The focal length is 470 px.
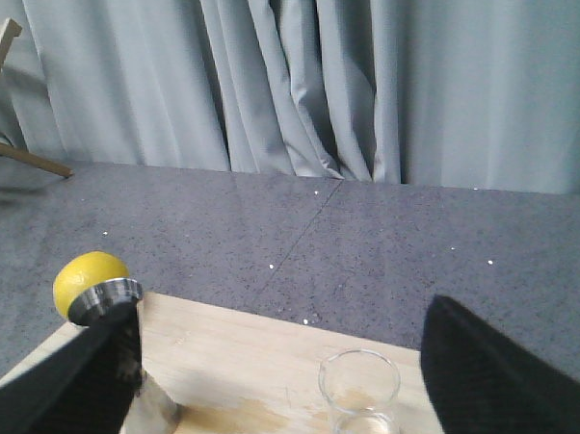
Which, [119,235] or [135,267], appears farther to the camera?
[119,235]

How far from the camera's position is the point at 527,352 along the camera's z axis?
0.09 m

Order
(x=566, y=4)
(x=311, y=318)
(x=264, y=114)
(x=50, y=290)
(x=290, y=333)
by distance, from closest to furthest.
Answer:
(x=290, y=333)
(x=311, y=318)
(x=566, y=4)
(x=50, y=290)
(x=264, y=114)

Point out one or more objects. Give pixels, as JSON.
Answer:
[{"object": "beaker", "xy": [359, 397]}]

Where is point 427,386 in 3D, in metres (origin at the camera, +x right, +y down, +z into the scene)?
(0.033, 0.041, 0.116)

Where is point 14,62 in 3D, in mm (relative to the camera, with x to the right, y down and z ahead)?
(-505, -285, 864)

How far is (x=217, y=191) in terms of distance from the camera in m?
0.73

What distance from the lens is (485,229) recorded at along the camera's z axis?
549 millimetres

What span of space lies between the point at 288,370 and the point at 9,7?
0.81 meters

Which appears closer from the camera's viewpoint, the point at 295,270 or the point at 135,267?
the point at 295,270

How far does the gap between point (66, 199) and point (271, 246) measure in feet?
1.35

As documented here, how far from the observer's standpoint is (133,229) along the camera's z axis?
0.66m

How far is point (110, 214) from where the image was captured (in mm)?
716

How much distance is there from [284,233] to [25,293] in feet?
1.03

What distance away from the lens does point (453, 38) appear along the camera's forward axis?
1.918ft

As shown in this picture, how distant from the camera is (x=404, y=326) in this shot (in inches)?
17.00

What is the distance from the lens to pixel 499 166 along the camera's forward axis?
613 mm

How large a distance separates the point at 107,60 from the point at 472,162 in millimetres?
602
